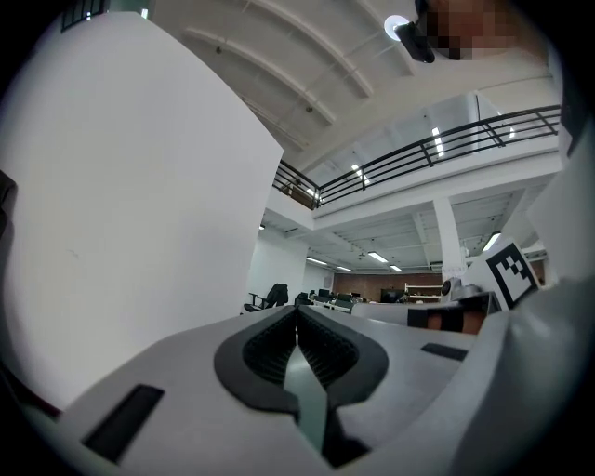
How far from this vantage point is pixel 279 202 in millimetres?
2639

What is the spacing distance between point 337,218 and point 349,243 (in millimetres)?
1691

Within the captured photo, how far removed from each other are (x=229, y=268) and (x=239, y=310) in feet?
0.670

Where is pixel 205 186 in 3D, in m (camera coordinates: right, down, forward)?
(-0.412, -0.239, 0.562)

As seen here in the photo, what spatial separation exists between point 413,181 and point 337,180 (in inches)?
77.55

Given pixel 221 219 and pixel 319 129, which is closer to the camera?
pixel 221 219

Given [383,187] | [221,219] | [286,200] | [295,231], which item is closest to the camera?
[221,219]

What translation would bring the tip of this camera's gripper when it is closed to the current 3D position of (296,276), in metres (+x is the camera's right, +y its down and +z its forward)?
(0.012, 1.157, 4.204)

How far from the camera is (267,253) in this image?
3.834 meters

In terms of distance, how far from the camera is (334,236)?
360.9 centimetres

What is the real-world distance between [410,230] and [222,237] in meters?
3.637

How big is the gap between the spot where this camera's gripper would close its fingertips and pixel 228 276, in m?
0.578

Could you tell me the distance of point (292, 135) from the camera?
14.799ft

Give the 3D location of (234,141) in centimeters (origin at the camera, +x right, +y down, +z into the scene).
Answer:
(-34.4, -54.9, 66.8)

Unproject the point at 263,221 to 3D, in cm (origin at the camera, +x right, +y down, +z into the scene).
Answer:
(-86.9, -44.9, 374.9)

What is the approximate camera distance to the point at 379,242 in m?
3.614

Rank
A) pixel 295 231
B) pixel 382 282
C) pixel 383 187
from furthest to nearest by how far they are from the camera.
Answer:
pixel 382 282, pixel 295 231, pixel 383 187

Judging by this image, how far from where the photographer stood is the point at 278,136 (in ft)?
14.933

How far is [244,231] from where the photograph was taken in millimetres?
661

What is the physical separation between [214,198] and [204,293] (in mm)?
423

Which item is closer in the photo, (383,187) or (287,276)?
(383,187)

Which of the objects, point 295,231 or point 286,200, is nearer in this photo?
point 286,200

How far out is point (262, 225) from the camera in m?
3.132

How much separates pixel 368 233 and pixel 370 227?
375 millimetres

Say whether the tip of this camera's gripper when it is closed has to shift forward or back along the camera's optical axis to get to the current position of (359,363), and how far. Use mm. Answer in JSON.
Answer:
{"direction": "back", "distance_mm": 47}

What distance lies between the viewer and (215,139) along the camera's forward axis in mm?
596

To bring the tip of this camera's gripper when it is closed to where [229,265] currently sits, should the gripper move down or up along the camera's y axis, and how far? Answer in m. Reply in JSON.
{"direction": "down", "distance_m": 0.070}
